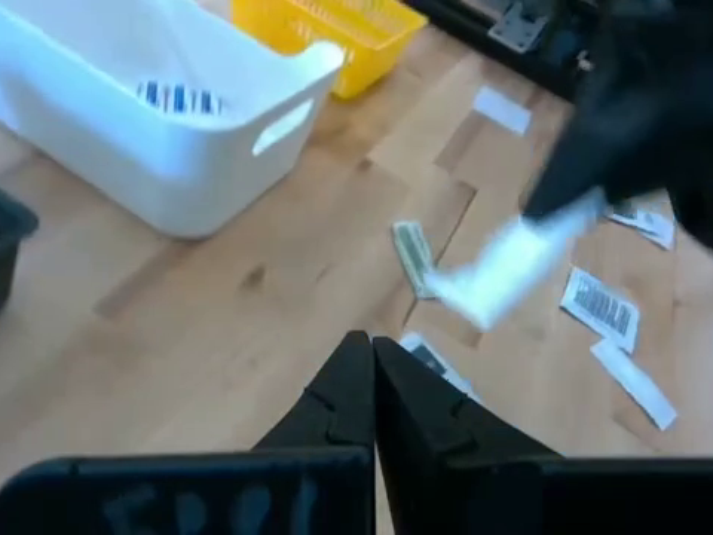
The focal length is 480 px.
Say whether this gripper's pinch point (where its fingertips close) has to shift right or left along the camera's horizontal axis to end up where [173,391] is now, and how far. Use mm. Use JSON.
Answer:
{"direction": "left", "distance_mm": 85}

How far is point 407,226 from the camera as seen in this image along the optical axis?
333 millimetres

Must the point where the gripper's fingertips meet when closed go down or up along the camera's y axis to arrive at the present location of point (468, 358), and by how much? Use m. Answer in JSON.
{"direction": "down", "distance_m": 0.032}

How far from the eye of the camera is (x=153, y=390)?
20.4 centimetres

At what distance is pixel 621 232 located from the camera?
429 mm

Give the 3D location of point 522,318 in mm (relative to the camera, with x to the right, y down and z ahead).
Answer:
(106, 33, 315)

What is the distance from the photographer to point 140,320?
0.727 feet

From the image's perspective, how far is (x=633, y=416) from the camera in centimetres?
29.4

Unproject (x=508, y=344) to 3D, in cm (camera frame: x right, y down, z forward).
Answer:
(9.2, 4.7, 29.7)

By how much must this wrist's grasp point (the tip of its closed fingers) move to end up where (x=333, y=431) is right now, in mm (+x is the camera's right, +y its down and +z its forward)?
(-8, 2, -46)

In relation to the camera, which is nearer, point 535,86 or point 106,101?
point 106,101

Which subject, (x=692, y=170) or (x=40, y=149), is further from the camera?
(x=40, y=149)

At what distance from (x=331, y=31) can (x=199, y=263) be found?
226mm

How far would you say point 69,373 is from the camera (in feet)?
0.641

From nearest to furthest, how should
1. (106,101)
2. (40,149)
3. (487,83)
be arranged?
(106,101) < (40,149) < (487,83)

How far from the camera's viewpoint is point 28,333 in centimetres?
19.9

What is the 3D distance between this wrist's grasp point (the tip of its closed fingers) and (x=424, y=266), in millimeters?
207

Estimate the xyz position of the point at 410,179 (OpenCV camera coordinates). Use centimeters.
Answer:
(4.1, -6.8, 37.2)

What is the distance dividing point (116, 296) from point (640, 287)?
37.3 cm

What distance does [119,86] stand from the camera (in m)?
0.197

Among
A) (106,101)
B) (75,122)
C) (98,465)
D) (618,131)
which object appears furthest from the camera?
(75,122)

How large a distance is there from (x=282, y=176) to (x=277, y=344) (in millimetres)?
125

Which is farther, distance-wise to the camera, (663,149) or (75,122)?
(75,122)

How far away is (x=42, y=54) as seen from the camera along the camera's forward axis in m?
0.207

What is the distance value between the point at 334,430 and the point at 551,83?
62.0 cm

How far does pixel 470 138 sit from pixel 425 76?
0.330 feet

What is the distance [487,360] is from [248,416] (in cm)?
14.3
